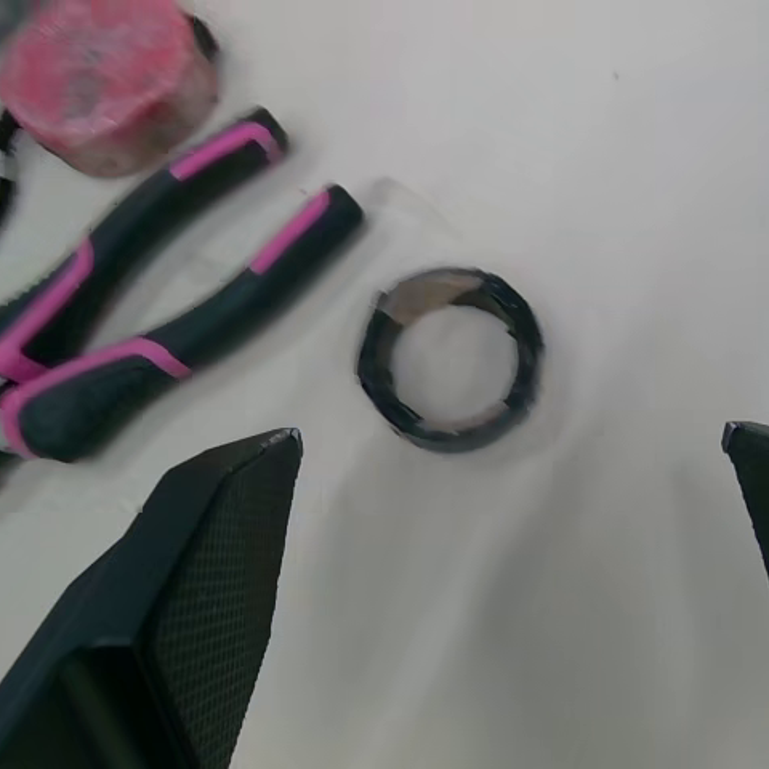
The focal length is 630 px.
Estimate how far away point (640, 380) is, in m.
0.147
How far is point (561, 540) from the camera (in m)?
0.139
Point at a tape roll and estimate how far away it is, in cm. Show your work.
Location: (372, 366)
Opposite edges: (362, 346), (539, 373)
Size in pixels = √((539 - 362)² + (373 - 346)²) = 179 px
Real size ≈ 4.2 cm
Distance = focal length · real size / size in pixels = 630 · 4.2 / 179 = 14.8 cm
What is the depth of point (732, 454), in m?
0.103
